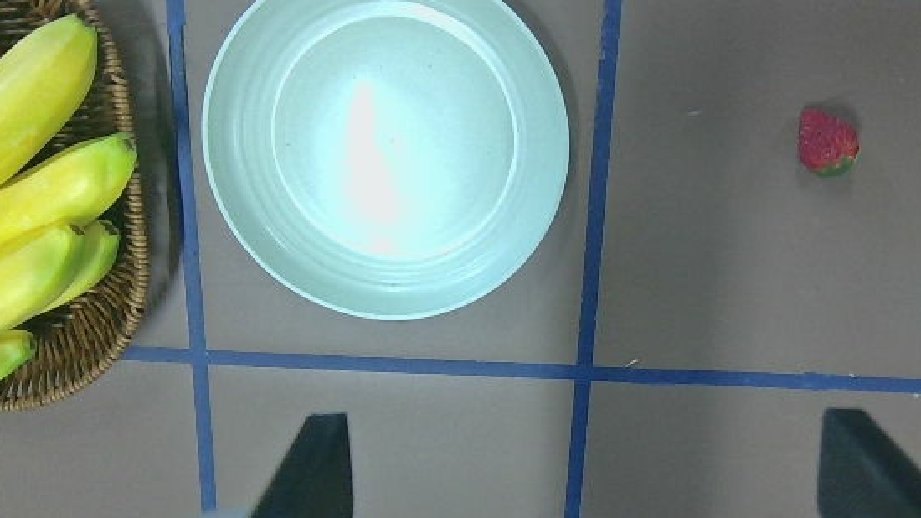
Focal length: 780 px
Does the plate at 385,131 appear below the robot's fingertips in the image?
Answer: no
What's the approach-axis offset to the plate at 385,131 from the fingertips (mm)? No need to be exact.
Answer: 291
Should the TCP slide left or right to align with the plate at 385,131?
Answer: left
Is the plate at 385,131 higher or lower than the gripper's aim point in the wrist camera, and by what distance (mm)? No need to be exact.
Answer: up: 39
